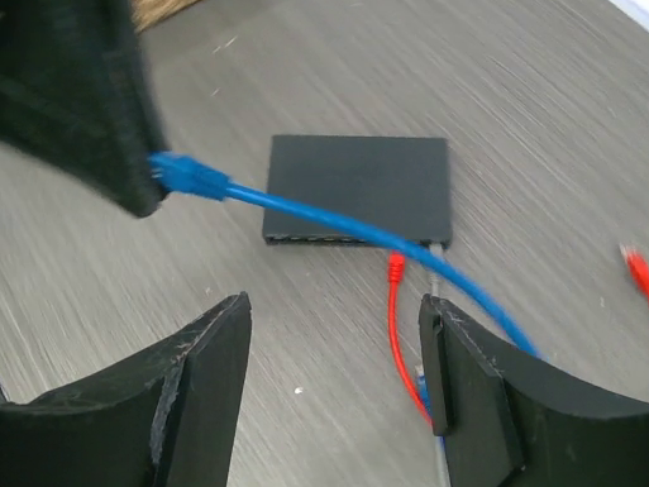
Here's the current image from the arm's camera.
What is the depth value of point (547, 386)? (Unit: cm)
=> 7.7 cm
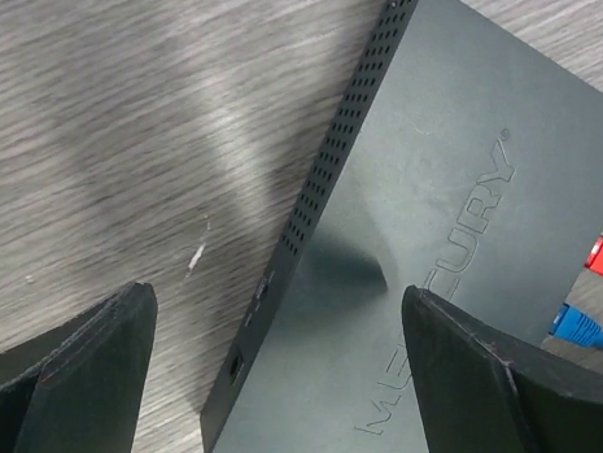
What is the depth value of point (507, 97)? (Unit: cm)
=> 15.6 cm
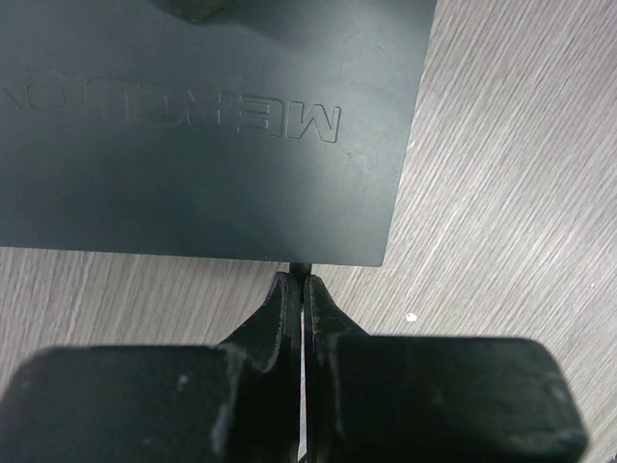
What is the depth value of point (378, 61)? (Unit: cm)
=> 11.2 cm
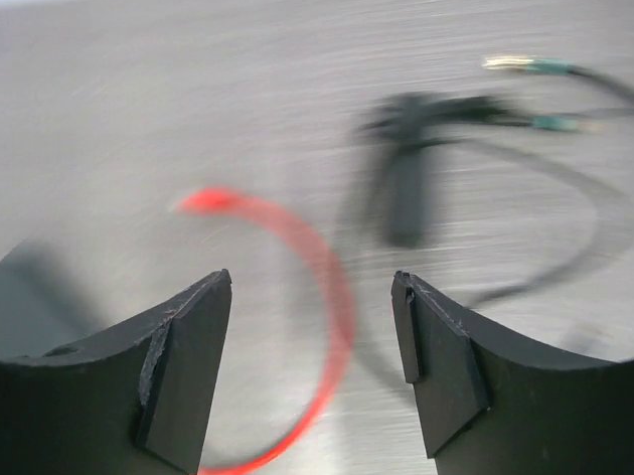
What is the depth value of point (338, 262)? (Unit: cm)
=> 32.0 cm
